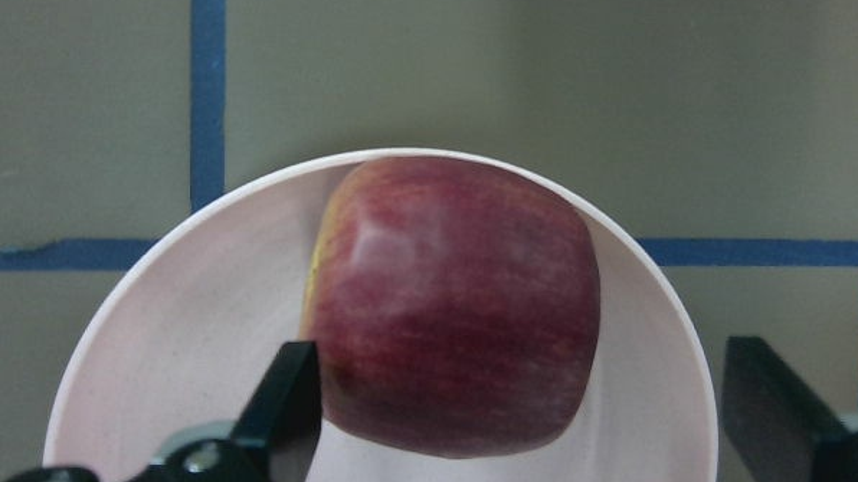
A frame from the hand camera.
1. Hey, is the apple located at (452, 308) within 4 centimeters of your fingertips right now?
Yes.
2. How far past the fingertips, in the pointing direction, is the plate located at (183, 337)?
3 centimeters.
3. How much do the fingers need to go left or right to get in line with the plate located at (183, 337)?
10 centimeters to the left.
